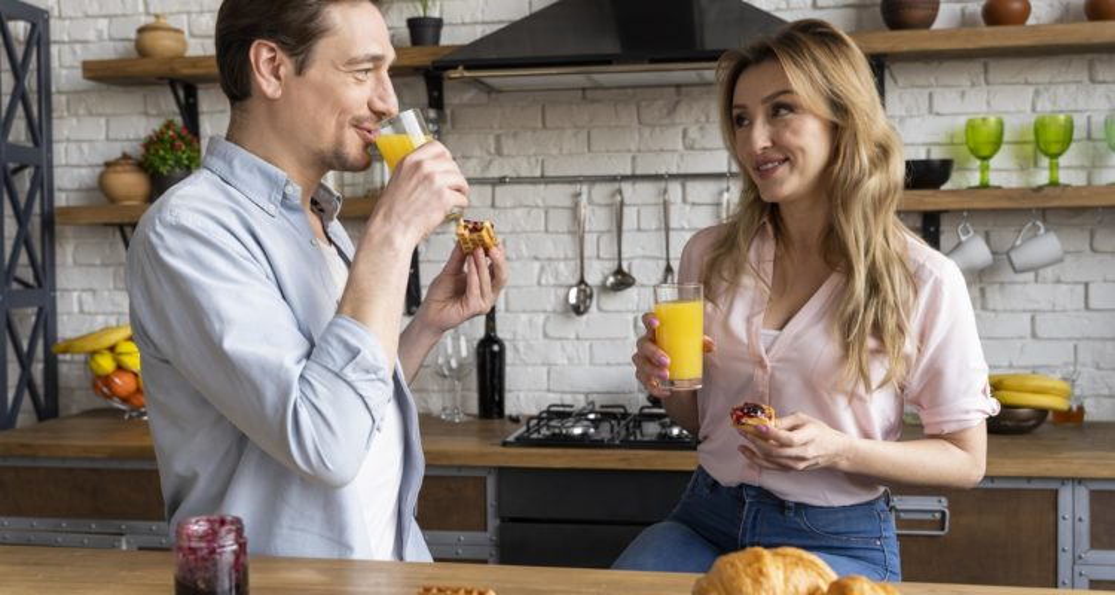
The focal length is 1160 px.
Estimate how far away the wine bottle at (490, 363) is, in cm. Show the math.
Edge pixels: (492, 308), (492, 419)
Actual span ≈ 34.4 cm
Apparent span = 419 - 308 = 111 px
Depth = focal length · actual span / apparent span = 1160 · 34.4 / 111 = 359.5 cm
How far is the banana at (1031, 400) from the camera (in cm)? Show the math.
Edge pixels: (994, 397), (1070, 404)
Actual span ≈ 20.5 cm
Apparent span = √((1070 - 994)² + (404 - 397)²) = 76 px
Depth = focal length · actual span / apparent span = 1160 · 20.5 / 76 = 312.9 cm
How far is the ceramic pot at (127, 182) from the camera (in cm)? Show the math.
Edge pixels: (97, 179), (150, 179)
Actual span ≈ 16.7 cm
Apparent span = 150 - 97 = 53 px
Depth = focal length · actual span / apparent span = 1160 · 16.7 / 53 = 365.5 cm
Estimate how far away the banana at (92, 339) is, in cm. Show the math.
Edge pixels: (53, 352), (131, 330)
Actual span ≈ 25.4 cm
Apparent span = √((131 - 53)² + (352 - 330)²) = 81 px
Depth = focal length · actual span / apparent span = 1160 · 25.4 / 81 = 363.8 cm
